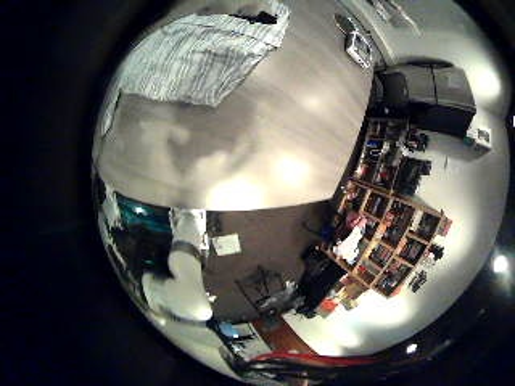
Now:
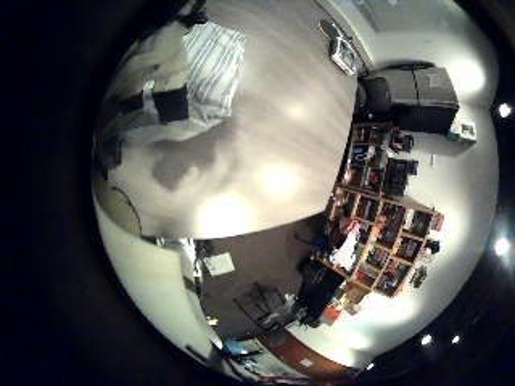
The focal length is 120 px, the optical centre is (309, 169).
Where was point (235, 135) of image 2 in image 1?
[249, 119]
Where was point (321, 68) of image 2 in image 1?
[335, 60]
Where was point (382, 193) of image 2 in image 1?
[392, 191]
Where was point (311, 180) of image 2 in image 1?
[321, 168]
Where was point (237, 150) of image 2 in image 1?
[250, 133]
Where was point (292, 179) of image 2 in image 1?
[301, 164]
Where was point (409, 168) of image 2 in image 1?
[422, 168]
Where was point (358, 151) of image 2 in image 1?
[372, 146]
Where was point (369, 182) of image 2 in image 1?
[381, 179]
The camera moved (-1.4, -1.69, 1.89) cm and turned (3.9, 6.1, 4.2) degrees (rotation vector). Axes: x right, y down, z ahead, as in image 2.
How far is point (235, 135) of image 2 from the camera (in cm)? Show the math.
Match in image 1: (249, 119)
Lens distortion: too large to triangulate
Depth ≈ 24.2 cm
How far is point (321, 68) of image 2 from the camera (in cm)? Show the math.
Match in image 1: (335, 60)
Lens distortion: too large to triangulate
Depth ≈ 38.5 cm
